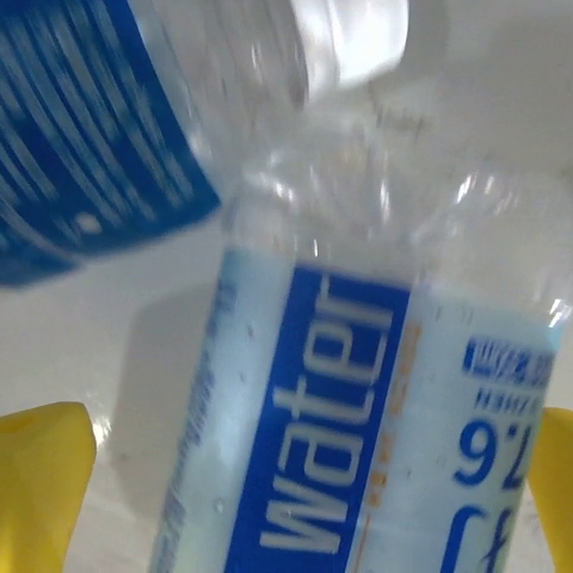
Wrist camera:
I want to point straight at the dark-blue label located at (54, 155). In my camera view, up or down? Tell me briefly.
Move up in the image.
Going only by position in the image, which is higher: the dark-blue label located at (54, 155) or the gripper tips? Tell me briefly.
In the image, the dark-blue label located at (54, 155) appears higher than the gripper tips.
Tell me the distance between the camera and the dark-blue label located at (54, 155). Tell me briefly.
Approximately 6.4 centimeters.
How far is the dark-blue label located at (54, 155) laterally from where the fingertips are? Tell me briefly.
Just about 3.5 centimeters to the left.
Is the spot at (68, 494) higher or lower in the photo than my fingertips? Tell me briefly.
In the photo, the spot at (68, 494) appears lower than the fingertips.
